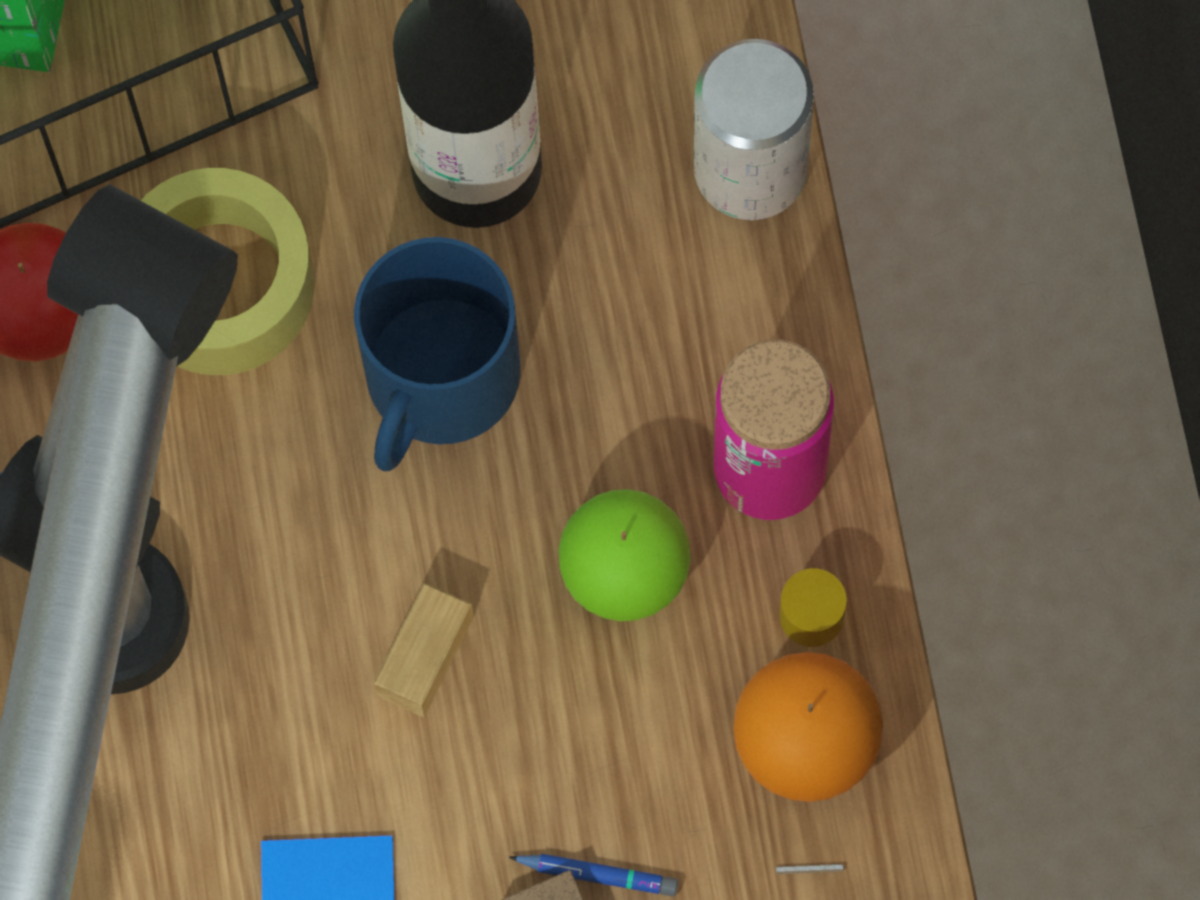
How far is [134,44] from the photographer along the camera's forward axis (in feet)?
8.77

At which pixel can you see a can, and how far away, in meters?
(752, 128), 2.522 meters

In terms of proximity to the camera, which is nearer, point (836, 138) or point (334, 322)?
point (334, 322)

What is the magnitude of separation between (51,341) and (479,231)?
0.26 m

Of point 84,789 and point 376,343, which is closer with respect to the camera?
point 84,789

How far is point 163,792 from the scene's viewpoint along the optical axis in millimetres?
2541

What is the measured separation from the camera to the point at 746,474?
250.4 centimetres

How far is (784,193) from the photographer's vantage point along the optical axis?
8.548 feet

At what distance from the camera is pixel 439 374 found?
2607 millimetres

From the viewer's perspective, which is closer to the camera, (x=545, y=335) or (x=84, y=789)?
(x=84, y=789)

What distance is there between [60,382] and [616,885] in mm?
442

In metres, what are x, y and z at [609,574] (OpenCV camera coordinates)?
(0.005, 0.069, 2.509)

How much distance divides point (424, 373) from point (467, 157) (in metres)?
0.14

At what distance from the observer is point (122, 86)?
99.91 inches

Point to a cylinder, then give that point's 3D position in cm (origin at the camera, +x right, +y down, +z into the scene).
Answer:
(812, 607), at (11.8, 8.8, 253.1)

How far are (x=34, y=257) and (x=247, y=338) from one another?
0.419 feet

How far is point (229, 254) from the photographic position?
2.27 meters

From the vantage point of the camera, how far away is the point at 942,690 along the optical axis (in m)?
3.22

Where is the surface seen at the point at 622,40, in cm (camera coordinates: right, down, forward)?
(1.3, -24.0, 267.0)
